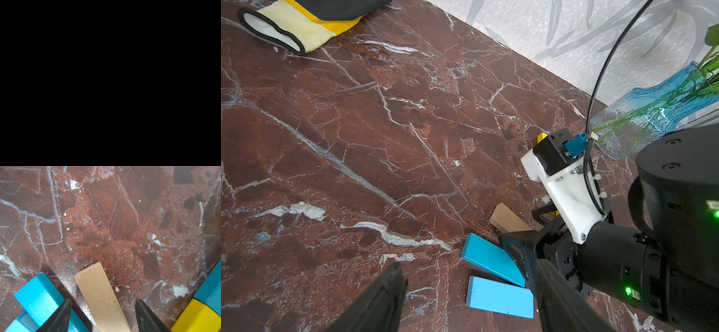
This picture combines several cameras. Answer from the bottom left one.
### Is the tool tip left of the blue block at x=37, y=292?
No

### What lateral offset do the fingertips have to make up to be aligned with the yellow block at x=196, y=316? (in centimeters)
Roughly 10 cm right.

